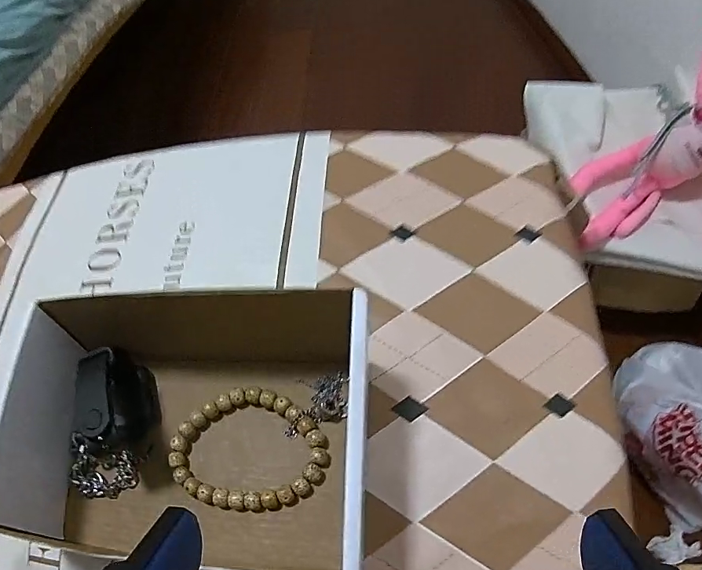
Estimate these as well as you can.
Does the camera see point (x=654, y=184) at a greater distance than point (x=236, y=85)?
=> no
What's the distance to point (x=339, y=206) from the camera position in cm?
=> 33.0 centimeters
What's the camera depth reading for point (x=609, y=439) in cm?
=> 22.6 centimeters
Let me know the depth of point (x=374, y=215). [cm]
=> 32.3 centimeters
